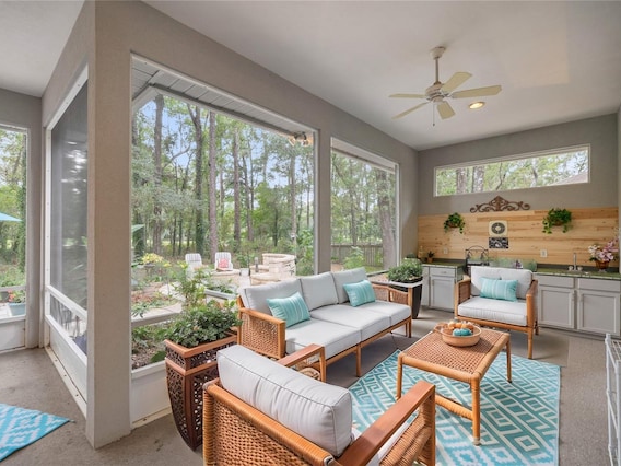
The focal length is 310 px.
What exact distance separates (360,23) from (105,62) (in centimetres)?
197

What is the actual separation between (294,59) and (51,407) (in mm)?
3765

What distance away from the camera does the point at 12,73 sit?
3.16 meters

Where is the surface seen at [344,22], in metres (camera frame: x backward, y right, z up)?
(-2.56, 0.28, 1.74)

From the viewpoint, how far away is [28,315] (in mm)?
3705

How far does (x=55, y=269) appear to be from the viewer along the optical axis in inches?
138

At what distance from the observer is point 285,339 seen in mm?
2679

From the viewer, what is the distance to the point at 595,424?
2.28 m

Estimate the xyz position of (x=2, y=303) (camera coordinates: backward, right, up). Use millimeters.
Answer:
(-3568, -3642, -835)

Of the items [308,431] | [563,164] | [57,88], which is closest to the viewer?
[308,431]

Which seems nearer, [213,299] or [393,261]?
[213,299]

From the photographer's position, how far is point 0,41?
8.67ft

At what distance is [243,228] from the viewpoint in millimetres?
3228

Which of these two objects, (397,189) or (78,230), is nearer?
(78,230)

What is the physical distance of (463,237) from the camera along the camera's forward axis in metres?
5.81

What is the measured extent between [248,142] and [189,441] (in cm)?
267

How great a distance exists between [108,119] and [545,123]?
581 centimetres

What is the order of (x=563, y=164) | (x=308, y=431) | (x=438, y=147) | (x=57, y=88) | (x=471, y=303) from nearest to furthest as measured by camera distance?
(x=308, y=431), (x=57, y=88), (x=471, y=303), (x=563, y=164), (x=438, y=147)

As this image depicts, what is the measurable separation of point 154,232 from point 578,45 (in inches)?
163

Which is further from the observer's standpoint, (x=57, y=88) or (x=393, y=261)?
(x=393, y=261)

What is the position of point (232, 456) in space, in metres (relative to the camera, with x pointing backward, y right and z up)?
(-1.36, -0.35, -0.99)

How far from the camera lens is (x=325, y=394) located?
43.8 inches

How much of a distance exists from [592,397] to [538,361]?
0.73 metres
